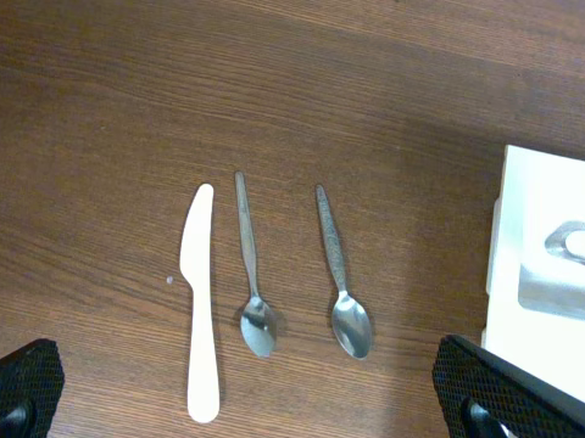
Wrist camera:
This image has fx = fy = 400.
Q: How far should you strafe to line up with the white plastic knife at (x=204, y=303) (meters)?
A: 0.035 m to the left.
Q: How far past the fingertips, in the pointing direction, is the white plastic knife at (x=204, y=303) (meters)?
A: 0.168 m.
